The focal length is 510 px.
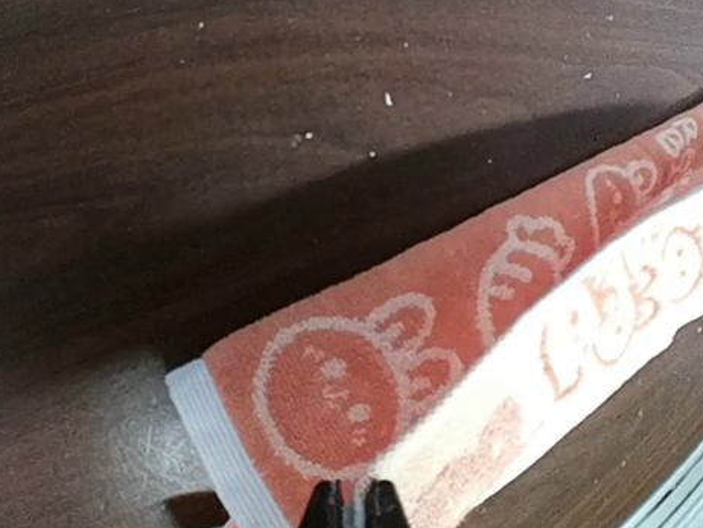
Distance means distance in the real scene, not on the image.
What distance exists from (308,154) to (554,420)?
0.570ft

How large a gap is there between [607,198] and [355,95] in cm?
13.9

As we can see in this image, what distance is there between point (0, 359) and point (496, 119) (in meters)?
0.203

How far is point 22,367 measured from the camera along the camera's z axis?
0.132 m

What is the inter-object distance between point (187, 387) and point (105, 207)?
0.200ft

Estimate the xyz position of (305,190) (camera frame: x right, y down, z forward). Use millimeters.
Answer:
(-15, -24, 168)

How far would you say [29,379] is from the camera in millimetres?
134

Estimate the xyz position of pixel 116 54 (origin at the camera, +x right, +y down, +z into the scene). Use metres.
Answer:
(-0.072, -0.064, 0.137)

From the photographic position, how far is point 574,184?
0.727ft

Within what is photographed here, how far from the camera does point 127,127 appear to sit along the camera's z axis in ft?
0.462

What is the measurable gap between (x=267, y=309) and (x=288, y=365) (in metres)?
0.020

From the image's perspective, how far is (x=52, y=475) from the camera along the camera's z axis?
0.138 metres

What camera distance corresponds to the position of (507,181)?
0.207m

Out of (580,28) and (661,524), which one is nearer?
(580,28)

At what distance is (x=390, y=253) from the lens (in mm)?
185

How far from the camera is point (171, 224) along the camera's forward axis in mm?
150

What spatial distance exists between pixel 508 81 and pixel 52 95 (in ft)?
0.580

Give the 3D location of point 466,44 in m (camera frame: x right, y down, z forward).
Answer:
(0.047, -0.089, 0.193)

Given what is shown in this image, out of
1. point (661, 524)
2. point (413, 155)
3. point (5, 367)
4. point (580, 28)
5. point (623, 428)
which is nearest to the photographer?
point (5, 367)

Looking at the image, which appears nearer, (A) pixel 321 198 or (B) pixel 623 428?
(A) pixel 321 198

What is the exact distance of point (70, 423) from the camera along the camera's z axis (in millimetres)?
140

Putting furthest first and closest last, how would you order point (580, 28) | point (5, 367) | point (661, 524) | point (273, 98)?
point (661, 524) → point (580, 28) → point (273, 98) → point (5, 367)

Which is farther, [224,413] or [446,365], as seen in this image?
[446,365]
